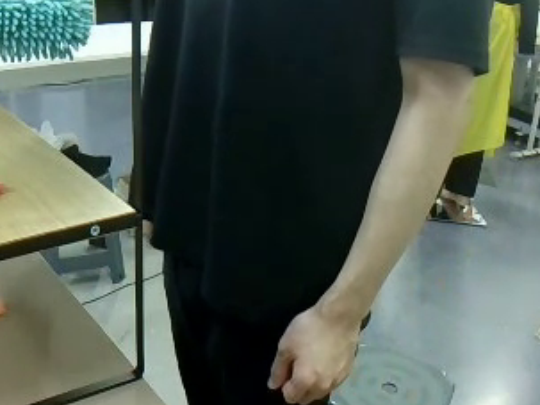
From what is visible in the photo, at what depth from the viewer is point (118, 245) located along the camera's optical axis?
7.901 feet

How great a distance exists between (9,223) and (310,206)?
30.0 centimetres

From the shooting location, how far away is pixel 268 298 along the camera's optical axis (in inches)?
26.85

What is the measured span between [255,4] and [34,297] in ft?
1.24

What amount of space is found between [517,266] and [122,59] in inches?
72.17

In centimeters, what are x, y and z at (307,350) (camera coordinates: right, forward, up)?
(3.8, 60.3, -14.0)

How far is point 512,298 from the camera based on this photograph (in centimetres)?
240.4

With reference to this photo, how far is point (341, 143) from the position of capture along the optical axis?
0.61 m

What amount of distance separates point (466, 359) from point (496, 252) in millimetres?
886

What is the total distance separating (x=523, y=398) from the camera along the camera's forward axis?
6.026 feet

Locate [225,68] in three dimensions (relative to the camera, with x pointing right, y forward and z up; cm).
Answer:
(-4.1, 62.0, 13.1)

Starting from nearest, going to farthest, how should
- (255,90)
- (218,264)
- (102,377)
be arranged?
(102,377) → (255,90) → (218,264)

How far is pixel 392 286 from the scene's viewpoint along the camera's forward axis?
2.41 meters

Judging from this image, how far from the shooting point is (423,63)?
1.798 ft

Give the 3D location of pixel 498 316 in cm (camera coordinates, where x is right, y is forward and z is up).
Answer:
(85.6, 226.3, -39.3)

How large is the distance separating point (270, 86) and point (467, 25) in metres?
0.19

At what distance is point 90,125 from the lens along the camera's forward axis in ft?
10.44

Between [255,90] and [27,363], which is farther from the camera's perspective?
[255,90]

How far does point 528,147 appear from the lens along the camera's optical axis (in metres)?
4.08

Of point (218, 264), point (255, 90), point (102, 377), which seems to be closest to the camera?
point (102, 377)

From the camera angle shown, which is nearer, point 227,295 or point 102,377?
point 102,377

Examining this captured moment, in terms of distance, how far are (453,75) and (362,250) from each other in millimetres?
179
